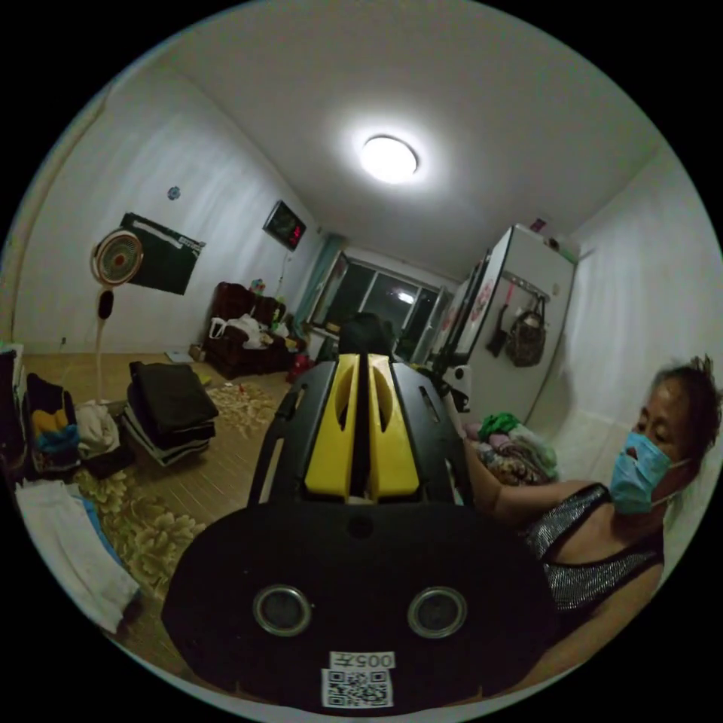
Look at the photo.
Comparing the spot at (301, 456) and the spot at (228, 524), the smaller distance from the camera belongs to the spot at (228, 524).
From the viewpoint of this photo, the spot at (303, 551) is four centimetres away.
Of the two, the spot at (299, 454) and the spot at (338, 528), the farther is the spot at (299, 454).
